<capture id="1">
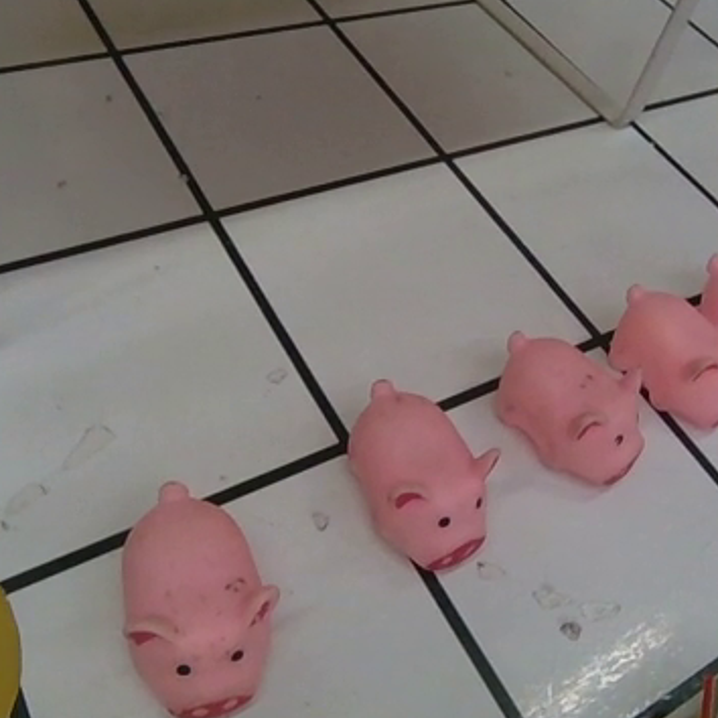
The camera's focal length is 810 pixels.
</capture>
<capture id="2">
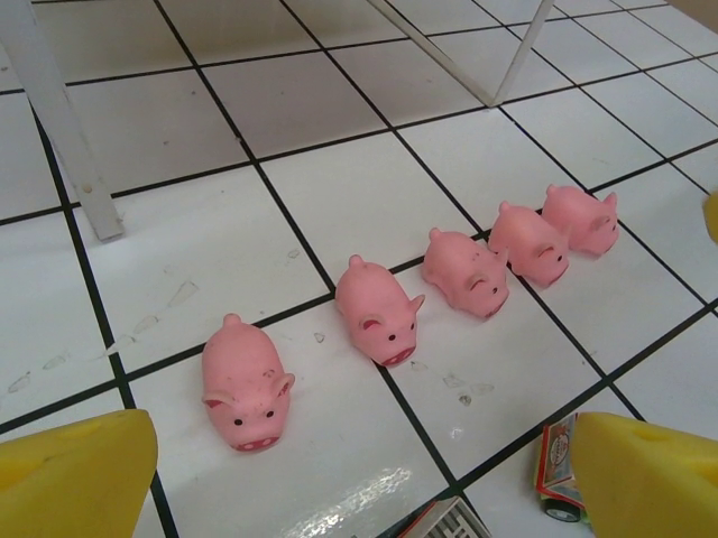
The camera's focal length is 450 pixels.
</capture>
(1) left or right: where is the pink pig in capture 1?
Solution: left
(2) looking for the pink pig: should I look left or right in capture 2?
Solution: left
